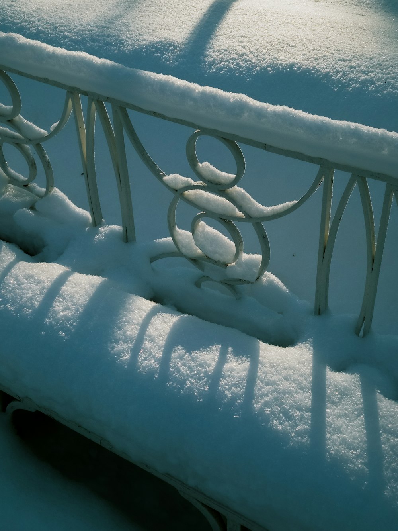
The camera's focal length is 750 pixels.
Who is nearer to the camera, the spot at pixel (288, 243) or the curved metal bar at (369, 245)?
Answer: The curved metal bar at (369, 245)
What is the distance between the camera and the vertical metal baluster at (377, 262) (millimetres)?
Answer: 1440 millimetres
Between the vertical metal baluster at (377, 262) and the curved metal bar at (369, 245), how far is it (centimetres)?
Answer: 3.5 centimetres
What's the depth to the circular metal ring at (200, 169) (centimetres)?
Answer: 145.5 centimetres
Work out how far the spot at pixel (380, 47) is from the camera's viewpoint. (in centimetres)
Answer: 137.1 centimetres
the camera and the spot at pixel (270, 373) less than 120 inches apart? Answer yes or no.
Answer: Yes
